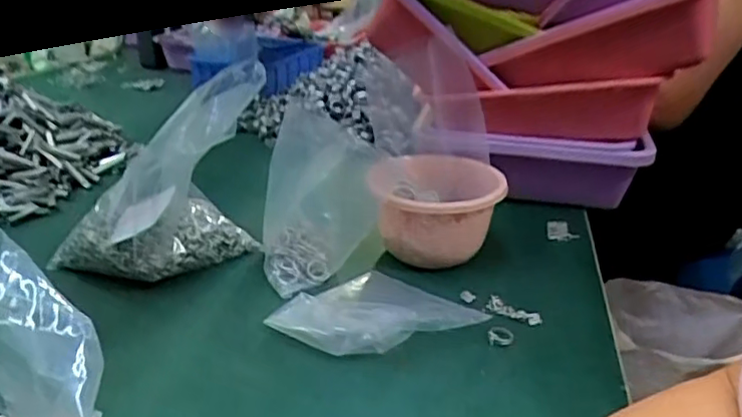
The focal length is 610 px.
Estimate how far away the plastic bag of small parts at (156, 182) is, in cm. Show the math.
Edges: (257, 60), (69, 269)
True size: about 28.1 cm
Size in pixels = sqrt((257 - 69)^2 + (269 - 60)^2) = 281 px
Depth = focal length * true size / size in pixels = 610 * 28.1 / 281 = 61.0 cm
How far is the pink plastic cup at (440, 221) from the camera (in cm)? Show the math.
Edges: (369, 186), (508, 186)
True size: about 14.7 cm
Size in pixels = 508 - 369 = 139 px
Depth = focal length * true size / size in pixels = 610 * 14.7 / 139 = 64.5 cm
